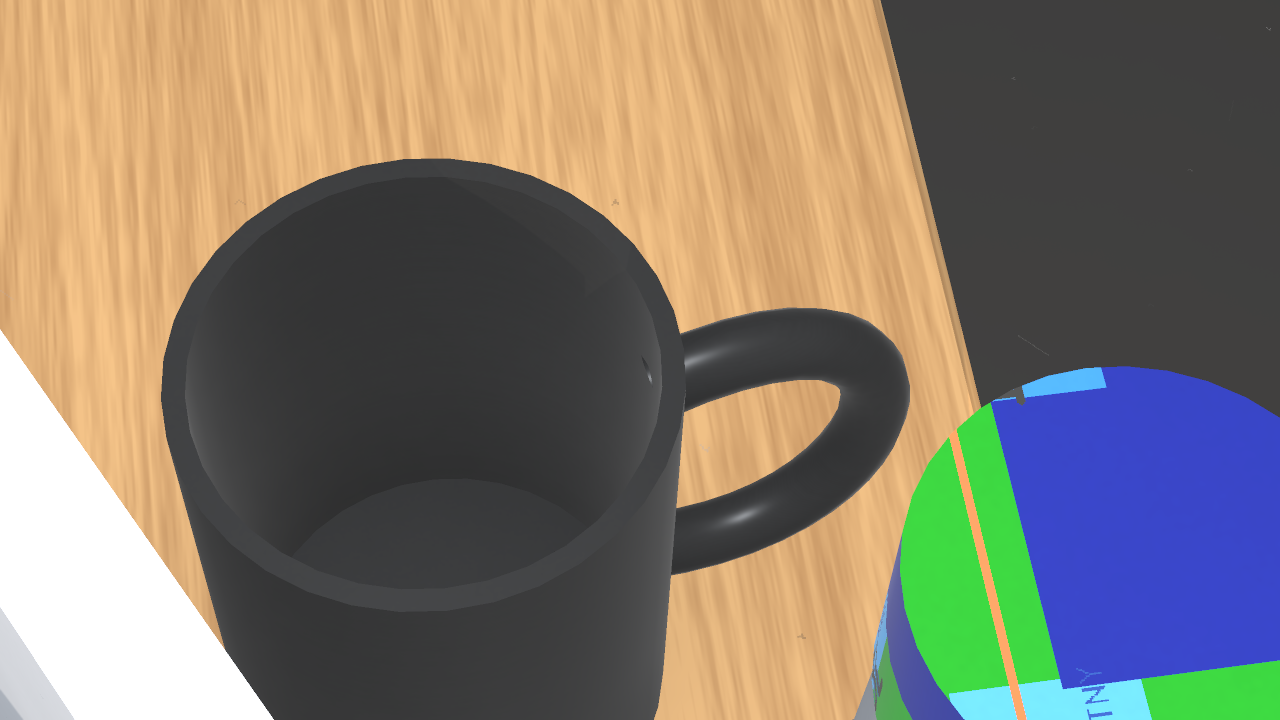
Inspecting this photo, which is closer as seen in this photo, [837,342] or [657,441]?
[657,441]

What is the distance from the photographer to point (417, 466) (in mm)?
412

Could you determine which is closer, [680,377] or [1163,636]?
[1163,636]

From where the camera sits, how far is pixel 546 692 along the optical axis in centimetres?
34.2

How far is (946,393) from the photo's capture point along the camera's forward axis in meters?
0.432

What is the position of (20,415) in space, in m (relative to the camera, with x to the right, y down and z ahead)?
(-0.055, 0.005, 0.232)

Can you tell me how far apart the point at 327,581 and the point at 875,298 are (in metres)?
0.154

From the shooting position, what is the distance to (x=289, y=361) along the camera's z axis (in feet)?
1.204

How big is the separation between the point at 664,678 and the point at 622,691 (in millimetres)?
41

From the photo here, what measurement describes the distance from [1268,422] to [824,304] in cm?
27.6

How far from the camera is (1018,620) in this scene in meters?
0.157

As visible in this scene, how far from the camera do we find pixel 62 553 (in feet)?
0.740

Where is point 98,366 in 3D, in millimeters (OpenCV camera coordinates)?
(-90, 1, 431)

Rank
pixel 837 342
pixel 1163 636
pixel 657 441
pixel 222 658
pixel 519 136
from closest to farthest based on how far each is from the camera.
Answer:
pixel 1163 636, pixel 222 658, pixel 657 441, pixel 837 342, pixel 519 136

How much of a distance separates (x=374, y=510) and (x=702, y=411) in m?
0.057

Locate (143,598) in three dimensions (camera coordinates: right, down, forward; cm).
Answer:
(-4.3, 2.1, 22.3)

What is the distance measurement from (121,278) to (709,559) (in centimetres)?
11.8

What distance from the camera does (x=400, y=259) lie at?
14.16 inches

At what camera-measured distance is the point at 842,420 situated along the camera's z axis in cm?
37.3

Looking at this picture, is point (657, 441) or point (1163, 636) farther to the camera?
point (657, 441)

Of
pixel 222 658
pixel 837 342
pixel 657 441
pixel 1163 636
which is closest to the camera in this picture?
pixel 1163 636

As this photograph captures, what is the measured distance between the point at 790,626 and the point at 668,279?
6.7 centimetres

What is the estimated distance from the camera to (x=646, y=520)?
12.81 inches
